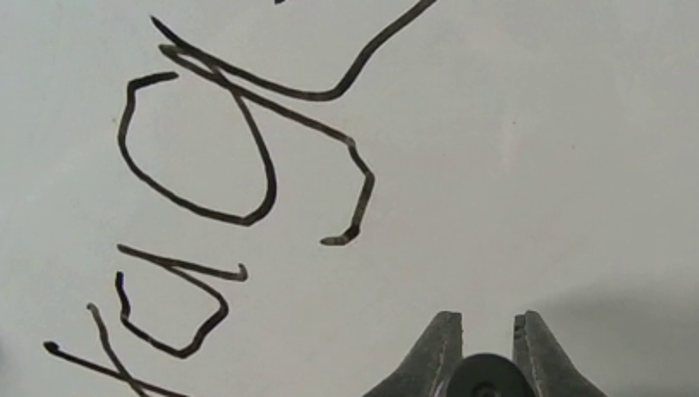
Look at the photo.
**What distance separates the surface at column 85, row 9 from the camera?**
17.0 cm.

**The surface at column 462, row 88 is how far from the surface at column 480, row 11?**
About 1.6 cm.

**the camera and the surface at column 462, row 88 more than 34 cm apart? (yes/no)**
No.

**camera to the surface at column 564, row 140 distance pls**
The camera is 15.3 cm from the surface at column 564, row 140.

